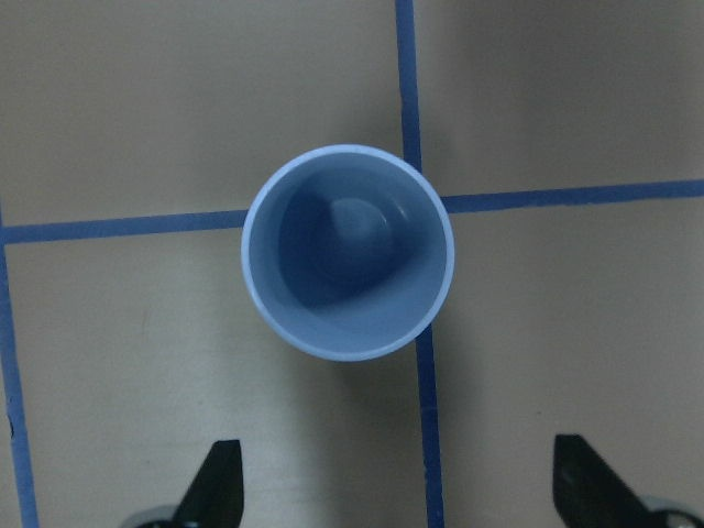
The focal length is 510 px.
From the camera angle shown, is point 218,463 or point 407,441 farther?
point 407,441

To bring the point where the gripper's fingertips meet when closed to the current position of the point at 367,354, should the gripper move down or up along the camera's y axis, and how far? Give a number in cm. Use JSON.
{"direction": "up", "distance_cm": 2.5}

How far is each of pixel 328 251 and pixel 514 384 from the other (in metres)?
0.134

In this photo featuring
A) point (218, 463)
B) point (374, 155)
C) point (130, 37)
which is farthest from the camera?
point (130, 37)

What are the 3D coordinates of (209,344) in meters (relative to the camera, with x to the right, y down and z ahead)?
(-0.084, 0.046, 0.296)

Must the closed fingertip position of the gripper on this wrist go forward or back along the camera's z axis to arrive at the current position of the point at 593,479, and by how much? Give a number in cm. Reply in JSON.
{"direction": "back", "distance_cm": 4.0}

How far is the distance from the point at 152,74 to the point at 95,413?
0.646 ft

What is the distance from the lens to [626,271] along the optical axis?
295mm

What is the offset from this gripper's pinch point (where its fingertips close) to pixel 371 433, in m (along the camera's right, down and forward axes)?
(-0.003, 0.042, 0.141)

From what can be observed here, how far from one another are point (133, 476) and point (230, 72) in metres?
0.241

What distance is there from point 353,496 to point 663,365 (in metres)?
0.199

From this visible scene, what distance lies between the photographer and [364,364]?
0.977 ft

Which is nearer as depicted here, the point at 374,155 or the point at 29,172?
the point at 374,155

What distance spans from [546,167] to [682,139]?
80 millimetres

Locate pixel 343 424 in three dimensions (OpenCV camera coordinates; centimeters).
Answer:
(-0.7, 9.3, 30.1)

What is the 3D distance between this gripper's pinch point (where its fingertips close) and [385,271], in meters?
0.140

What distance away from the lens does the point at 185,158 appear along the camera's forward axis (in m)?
0.286

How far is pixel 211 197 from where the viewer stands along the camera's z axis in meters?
0.288

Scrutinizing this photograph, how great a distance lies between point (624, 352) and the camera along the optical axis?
300mm

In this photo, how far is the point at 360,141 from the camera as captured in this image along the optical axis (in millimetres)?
286

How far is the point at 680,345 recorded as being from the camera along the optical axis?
300 millimetres

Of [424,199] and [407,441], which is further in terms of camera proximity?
[407,441]

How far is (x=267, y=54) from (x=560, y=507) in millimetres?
254

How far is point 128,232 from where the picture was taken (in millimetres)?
289

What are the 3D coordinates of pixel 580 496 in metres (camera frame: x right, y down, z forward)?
(0.057, 0.058, 0.128)

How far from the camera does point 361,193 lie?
0.904ft

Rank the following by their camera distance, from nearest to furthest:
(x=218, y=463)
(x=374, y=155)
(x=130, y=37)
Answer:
(x=218, y=463) → (x=374, y=155) → (x=130, y=37)
